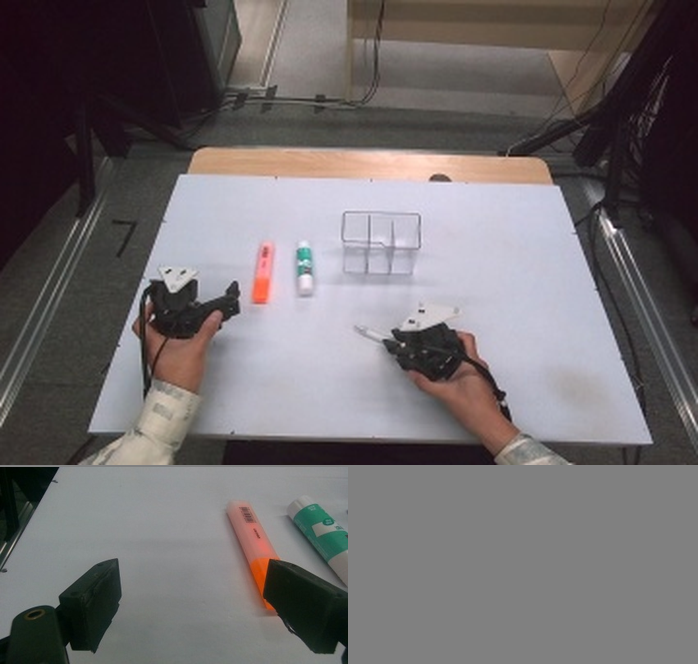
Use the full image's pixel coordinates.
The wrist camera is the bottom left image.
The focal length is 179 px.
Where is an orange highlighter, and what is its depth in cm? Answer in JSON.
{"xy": [250, 541], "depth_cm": 15.8}
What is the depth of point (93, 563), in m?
0.15
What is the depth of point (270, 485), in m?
0.24
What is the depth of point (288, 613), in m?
0.08
